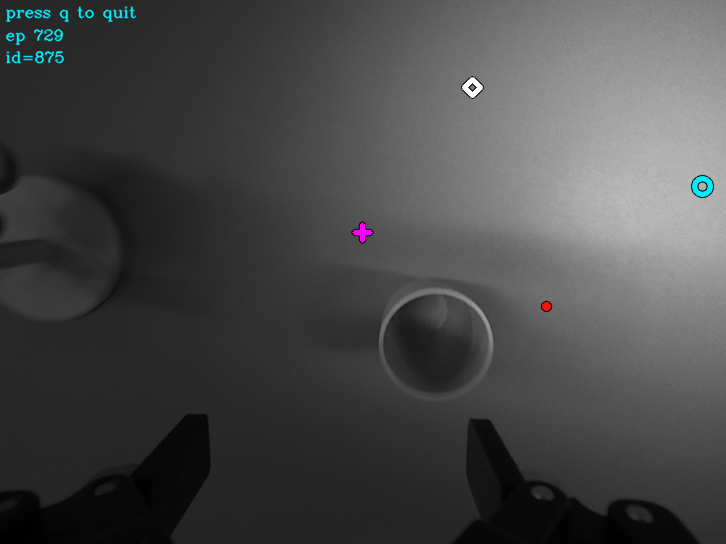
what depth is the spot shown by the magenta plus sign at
15.4in

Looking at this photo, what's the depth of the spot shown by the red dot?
15.8in

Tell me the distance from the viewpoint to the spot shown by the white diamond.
14.6in

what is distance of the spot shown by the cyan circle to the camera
15.0in

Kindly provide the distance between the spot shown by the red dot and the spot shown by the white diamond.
8.0in

